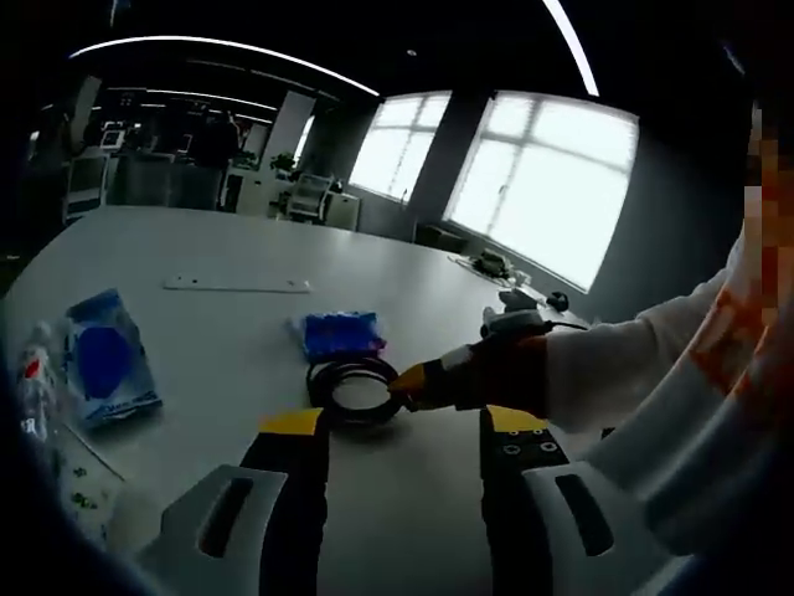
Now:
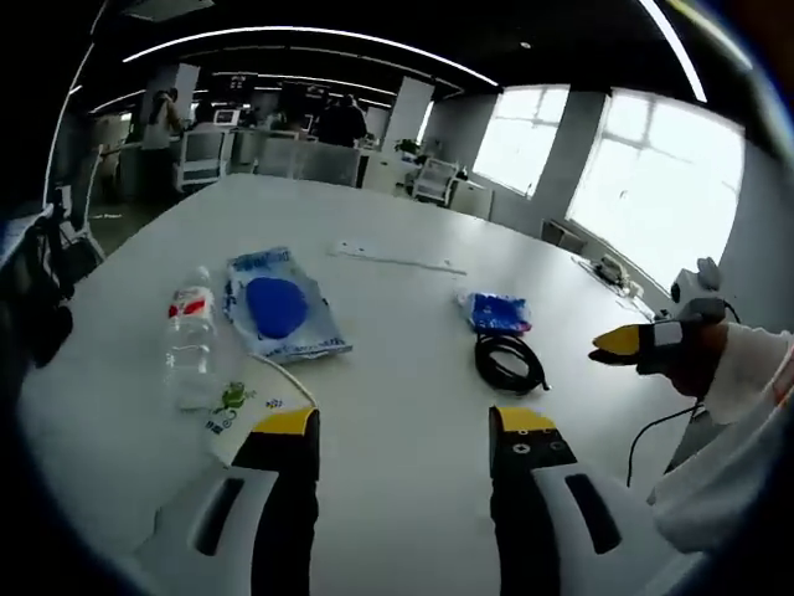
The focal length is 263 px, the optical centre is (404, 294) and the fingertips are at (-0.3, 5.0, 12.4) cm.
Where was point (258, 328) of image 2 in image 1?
[85, 387]
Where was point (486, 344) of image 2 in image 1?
[325, 373]
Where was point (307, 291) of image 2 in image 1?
[129, 339]
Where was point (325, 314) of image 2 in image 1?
[143, 365]
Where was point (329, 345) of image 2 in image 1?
[141, 400]
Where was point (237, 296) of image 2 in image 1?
[72, 351]
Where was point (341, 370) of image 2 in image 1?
[155, 428]
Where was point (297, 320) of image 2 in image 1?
[120, 374]
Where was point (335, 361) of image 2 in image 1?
[150, 419]
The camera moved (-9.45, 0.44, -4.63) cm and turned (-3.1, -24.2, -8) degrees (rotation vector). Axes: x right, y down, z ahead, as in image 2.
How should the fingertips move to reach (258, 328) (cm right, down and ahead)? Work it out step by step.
In image 1: (85, 387)
Lens distortion: too large to triangulate
Depth ≈ 25.8 cm
Right of the camera ≈ -16.2 cm
Down from the camera ≈ 3.7 cm
From the fingertips = (right, down, depth) − fingertips = (-16.2, 3.7, 25.8) − (-0.3, 5.0, 12.4) = (-15.9, -1.3, 13.4) cm
Would closing now pinch that exact spot? no
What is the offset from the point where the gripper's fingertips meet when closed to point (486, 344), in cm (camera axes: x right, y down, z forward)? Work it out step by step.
In image 1: (325, 373)
Lens distortion: too large to triangulate
Depth ≈ 35.6 cm
Right of the camera ≈ 11.7 cm
Down from the camera ≈ 7.1 cm
From the fingertips = (right, down, depth) − fingertips = (11.7, 7.1, 35.6) − (-0.3, 5.0, 12.4) = (12.0, 2.1, 23.2) cm
Would closing now pinch that exact spot? no
